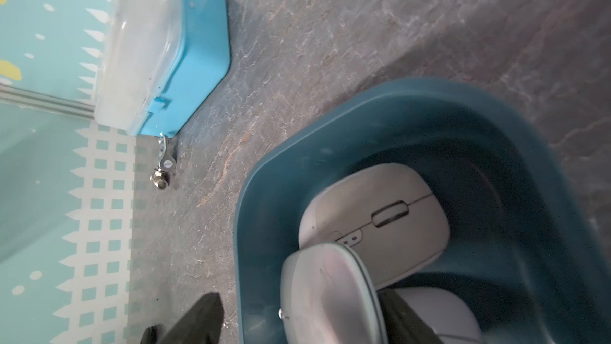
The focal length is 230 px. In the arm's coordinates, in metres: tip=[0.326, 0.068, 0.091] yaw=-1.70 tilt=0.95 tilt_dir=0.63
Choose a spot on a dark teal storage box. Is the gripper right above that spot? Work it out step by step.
Dark teal storage box: pixel (522, 262)
Spot straight below the gripper: (387, 277)
Gap right in the image ≈ 0.067 m
Gap up in the image ≈ 0.017 m
Image right, in the arm's axes = (cos(yaw), sin(yaw)) = (cos(-1.70), sin(-1.70)) = (-0.129, -0.992)
Image up, in the arm's axes = (-sin(yaw), cos(yaw)) = (0.992, -0.129)
Move = gap right × image right + gap up × image up = 0.067 × (-0.129, -0.992) + 0.017 × (0.992, -0.129) = (0.008, -0.069) m
Target = tip + move = (0.326, 0.068) + (0.008, -0.069) = (0.334, -0.001) m
Length of the move = √(0.008² + (-0.069)²) = 0.069 m
Lined up (within 0.02 m)? 0.069 ≥ 0.02, so no
